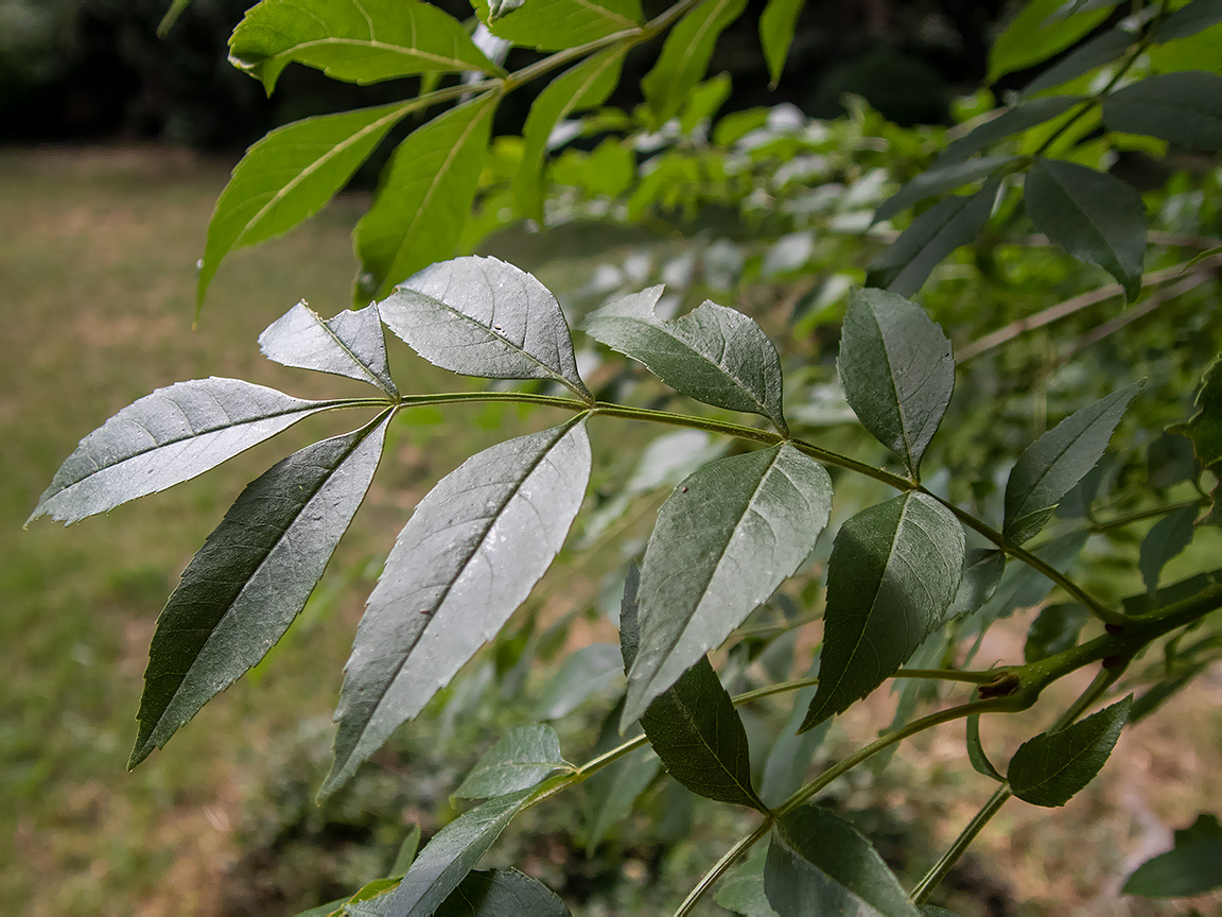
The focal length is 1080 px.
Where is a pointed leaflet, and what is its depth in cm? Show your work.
Pixel: (456, 580)
Edge pixels: (324, 793), (577, 418)
Span in pixels = sqrt((577 - 324)^2 + (793 - 418)^2) = 452 px
Actual span ≈ 7.5 cm
Distance = focal length * actual span / span in pixels = 1080 * 7.5 / 452 = 17.9 cm
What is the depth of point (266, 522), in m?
0.19
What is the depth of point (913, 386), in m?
0.22
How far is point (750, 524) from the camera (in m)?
0.18
